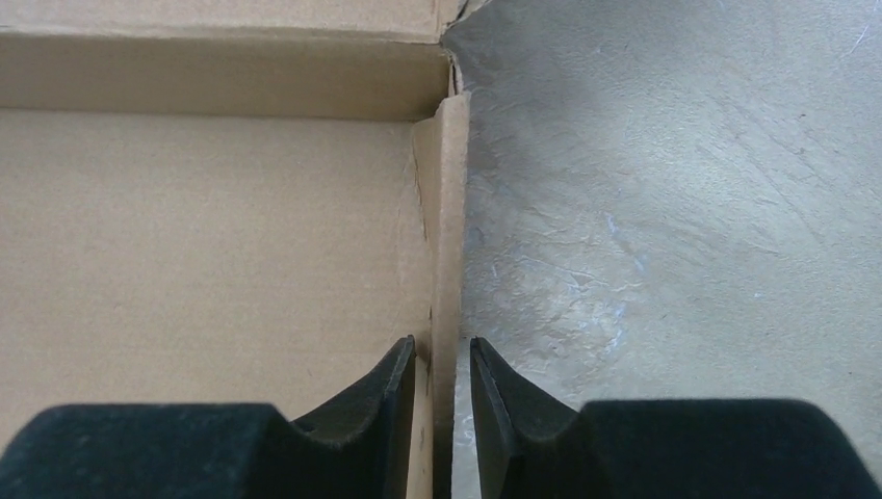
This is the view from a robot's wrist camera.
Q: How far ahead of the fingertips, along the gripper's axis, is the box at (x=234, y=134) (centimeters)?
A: 4.4
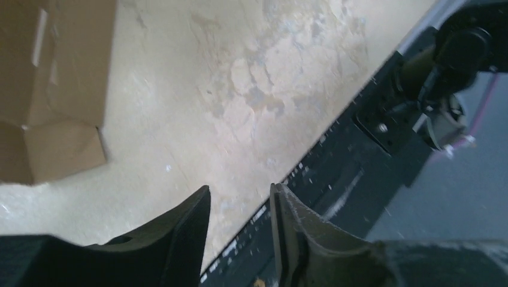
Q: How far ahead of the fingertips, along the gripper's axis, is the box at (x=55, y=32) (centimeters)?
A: 17.3
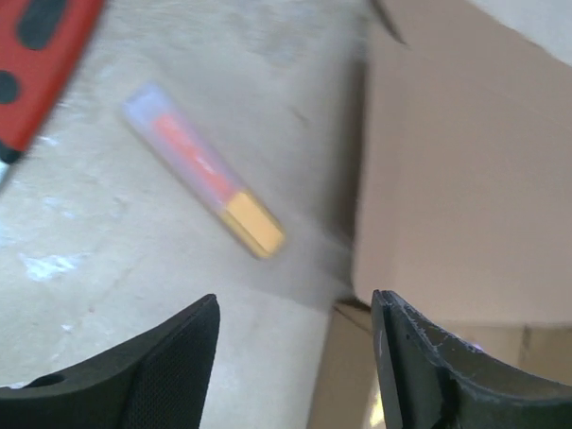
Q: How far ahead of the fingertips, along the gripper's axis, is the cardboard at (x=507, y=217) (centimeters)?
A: 13.5
